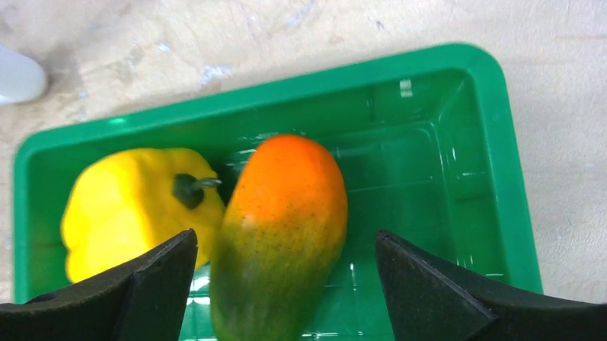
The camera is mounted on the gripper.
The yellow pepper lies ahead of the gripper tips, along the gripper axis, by 2.0 centimeters.
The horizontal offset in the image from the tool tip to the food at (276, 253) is 0.4 centimeters to the left.
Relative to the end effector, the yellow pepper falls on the left.
